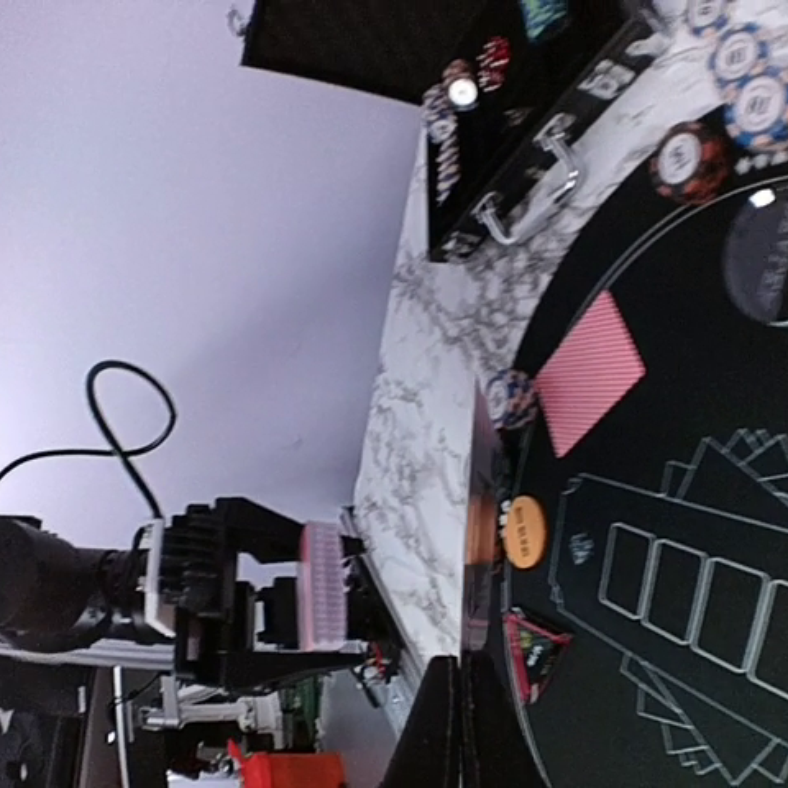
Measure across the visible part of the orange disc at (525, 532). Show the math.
Actual size ~ 4.9 cm
Edge pixels: (525, 496), (525, 568)
Size in pixels = 568 - 496 = 72 px
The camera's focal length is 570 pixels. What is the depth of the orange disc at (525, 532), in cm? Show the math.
Depth = focal length * actual size / size in pixels = 570 * 4.9 / 72 = 38.8 cm
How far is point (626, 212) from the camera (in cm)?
30.8
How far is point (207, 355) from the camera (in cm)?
72.1
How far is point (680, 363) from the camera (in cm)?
26.3
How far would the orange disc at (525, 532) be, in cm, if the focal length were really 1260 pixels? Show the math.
Depth = focal length * actual size / size in pixels = 1260 * 4.9 / 72 = 85.8 cm
